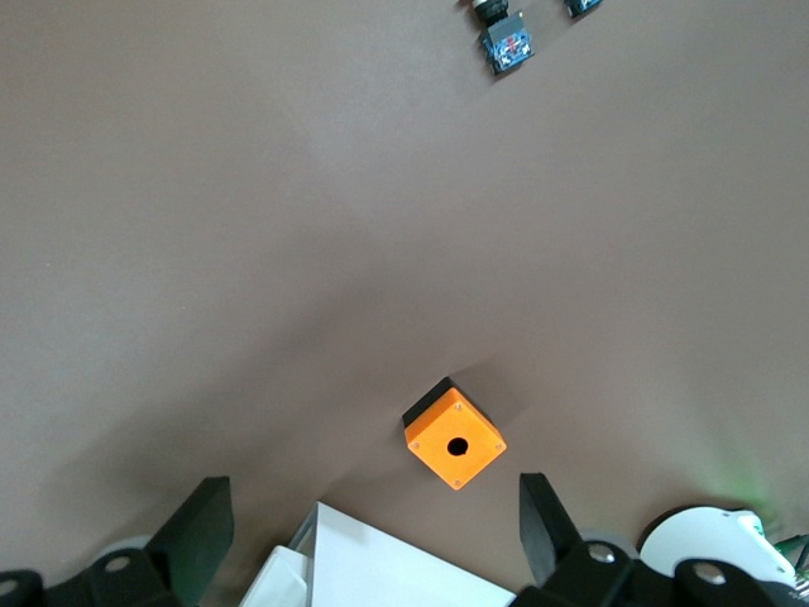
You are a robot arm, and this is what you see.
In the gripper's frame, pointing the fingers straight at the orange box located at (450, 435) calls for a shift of 57 mm to the right and 109 mm down.
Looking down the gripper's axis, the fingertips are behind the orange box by 318 mm.
